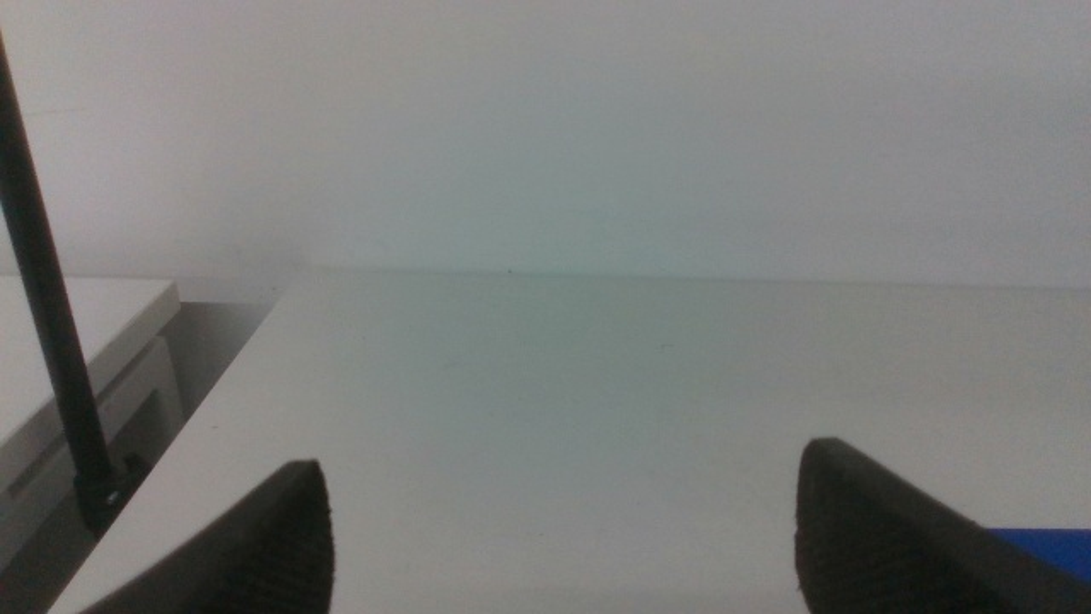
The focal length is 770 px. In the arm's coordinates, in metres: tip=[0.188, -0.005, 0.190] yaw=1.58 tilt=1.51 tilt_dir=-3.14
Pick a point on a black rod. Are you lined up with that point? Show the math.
Black rod: at (50, 324)
Going straight down, the gripper lands: below the picture
Gap right in the picture: about -0.277 m
Gap up in the picture: about 0.301 m
Picture right, in the arm's axes = (cos(yaw), sin(yaw)) = (cos(1.58), sin(1.58)) = (-0.009, 1.000)
Picture up, in the arm's axes = (-sin(yaw), cos(yaw)) = (-1.000, -0.009)
Move = gap right * picture right + gap up * picture up = -0.277 * (-0.009, 1.000) + 0.301 * (-1.000, -0.009) = (-0.299, -0.280) m
Target = tip + move = (0.188, -0.005) + (-0.299, -0.280) = (-0.111, -0.285) m
Length of the move = sqrt((-0.299)^2 + (-0.280)^2) = 0.410 m
Lined up (within 0.02 m)? 0.410 >= 0.02, so no
